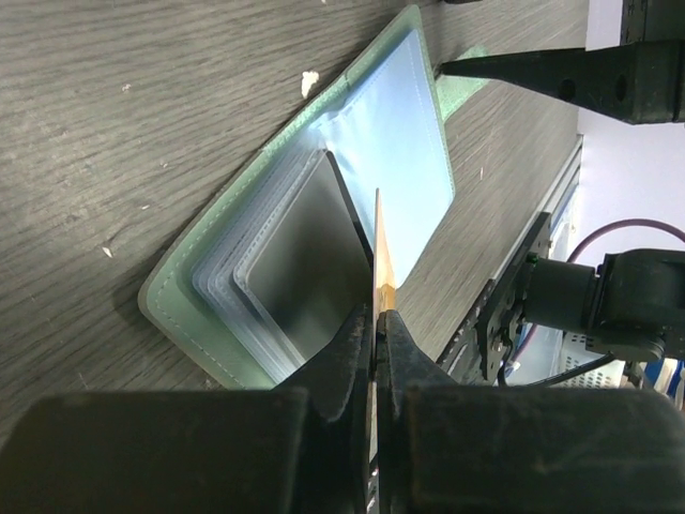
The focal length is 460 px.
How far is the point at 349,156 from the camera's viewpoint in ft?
0.536

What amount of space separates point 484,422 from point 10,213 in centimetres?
9.7

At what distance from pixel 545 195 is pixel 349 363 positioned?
458 mm

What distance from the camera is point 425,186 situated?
0.217 m

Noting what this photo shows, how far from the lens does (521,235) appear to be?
16.81 inches

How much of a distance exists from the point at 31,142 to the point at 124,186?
20 mm

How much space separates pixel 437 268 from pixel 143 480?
251 mm

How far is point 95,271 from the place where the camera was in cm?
10.8

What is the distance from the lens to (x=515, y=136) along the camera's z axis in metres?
0.357

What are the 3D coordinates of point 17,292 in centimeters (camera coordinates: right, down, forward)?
(-6.4, 0.7, 9.6)

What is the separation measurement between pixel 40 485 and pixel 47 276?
8.1cm

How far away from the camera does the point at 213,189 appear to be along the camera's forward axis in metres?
0.130

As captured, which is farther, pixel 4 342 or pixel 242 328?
pixel 242 328

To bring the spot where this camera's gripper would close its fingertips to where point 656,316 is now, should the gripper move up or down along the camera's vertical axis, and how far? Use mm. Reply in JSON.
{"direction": "down", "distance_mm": 26}

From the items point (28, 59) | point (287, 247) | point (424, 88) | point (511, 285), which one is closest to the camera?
point (28, 59)

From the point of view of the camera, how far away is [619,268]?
36.0cm

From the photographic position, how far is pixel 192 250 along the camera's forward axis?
0.412 feet

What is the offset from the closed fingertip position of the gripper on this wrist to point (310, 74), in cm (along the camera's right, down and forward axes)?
(-2.0, -7.9, 0.4)

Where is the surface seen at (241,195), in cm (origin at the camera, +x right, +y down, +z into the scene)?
(-2.8, -1.7, 13.4)

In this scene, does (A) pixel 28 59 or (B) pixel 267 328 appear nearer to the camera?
(A) pixel 28 59

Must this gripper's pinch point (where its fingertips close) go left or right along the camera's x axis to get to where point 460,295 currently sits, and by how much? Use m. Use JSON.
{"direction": "right", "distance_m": 0.072}

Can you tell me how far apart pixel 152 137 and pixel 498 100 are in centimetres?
25.8

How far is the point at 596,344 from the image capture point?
0.365 m

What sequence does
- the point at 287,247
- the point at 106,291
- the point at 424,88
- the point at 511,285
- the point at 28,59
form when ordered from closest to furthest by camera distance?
the point at 28,59, the point at 106,291, the point at 287,247, the point at 424,88, the point at 511,285

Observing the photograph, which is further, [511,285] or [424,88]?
[511,285]

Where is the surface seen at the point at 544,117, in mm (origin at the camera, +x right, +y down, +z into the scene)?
(192, -133, 425)

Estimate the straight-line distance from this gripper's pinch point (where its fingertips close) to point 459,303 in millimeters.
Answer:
181
